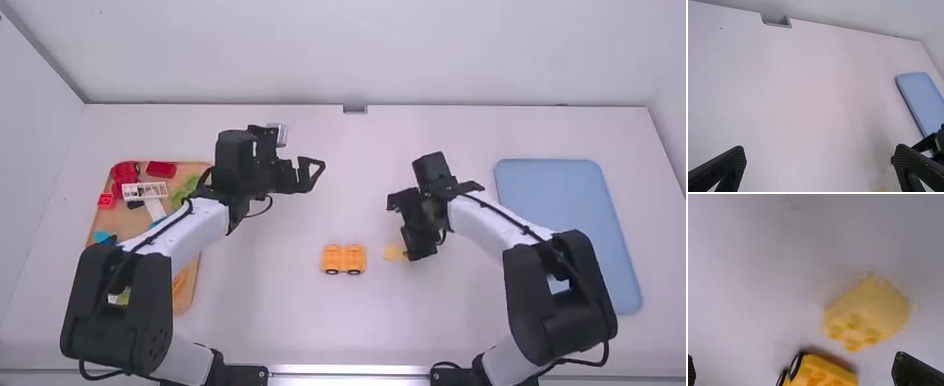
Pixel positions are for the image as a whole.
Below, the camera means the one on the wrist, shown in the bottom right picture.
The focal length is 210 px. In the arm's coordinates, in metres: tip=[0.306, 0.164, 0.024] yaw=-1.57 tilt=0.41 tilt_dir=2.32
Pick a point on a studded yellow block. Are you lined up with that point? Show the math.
Studded yellow block: pixel (867, 313)
Spot straight below the gripper: (819, 285)
Offset right in the picture ~ 0.031 m
Offset up in the picture ~ -0.002 m
Picture right, in the arm's axes = (cos(yaw), sin(yaw)) = (cos(-1.57), sin(-1.57)) = (0.001, -1.000)
Picture up, in the arm's axes = (-sin(yaw), cos(yaw)) = (1.000, 0.001)
Move = offset right * picture right + offset up * picture up = 0.031 * (0.001, -1.000) + (-0.002) * (1.000, 0.001) = (-0.002, -0.031) m
New position = tip + move = (0.306, 0.164) + (-0.002, -0.031) = (0.304, 0.133) m
Distance to move = sqrt((-0.002)**2 + (-0.031)**2) = 0.031 m
Lined up (within 0.02 m)? 0.031 >= 0.02, so no
